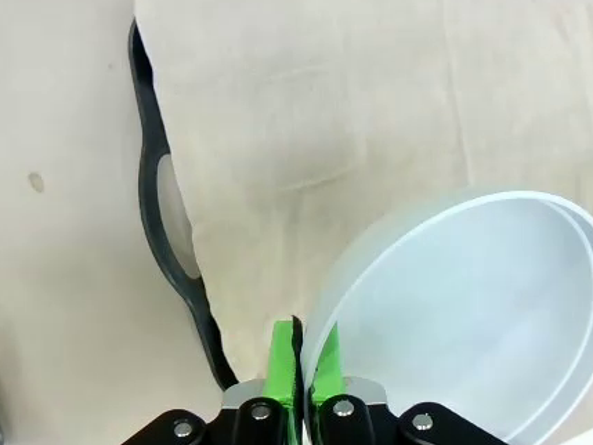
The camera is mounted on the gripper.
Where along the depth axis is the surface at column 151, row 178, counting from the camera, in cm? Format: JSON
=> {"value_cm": 30.9}
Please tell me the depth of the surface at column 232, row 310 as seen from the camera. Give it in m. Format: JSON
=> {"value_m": 0.343}
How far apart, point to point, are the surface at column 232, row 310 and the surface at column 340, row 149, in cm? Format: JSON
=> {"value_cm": 13.3}
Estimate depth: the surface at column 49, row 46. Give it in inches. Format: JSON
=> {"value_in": 12.4}
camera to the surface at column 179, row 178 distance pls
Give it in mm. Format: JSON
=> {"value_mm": 328}
